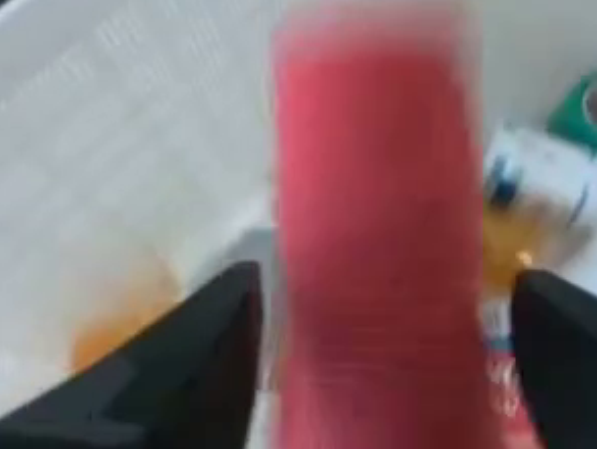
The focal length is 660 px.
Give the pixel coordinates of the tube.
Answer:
(382, 252)

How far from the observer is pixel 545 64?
1.216 feet

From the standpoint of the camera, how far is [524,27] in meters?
0.36

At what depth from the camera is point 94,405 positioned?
0.209 ft

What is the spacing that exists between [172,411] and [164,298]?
0.945 ft

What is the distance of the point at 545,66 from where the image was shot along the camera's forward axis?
0.37 m

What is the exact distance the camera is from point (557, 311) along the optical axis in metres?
0.09

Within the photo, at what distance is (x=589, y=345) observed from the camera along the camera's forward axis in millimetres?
78

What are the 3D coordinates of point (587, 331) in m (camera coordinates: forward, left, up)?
(0.079, -0.035, -0.013)

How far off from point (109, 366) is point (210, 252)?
0.912ft

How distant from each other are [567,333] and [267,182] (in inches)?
11.12

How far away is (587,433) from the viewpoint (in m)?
0.08

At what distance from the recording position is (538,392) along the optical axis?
0.09m

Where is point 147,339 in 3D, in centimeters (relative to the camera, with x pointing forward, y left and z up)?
(7.8, 1.7, -1.3)
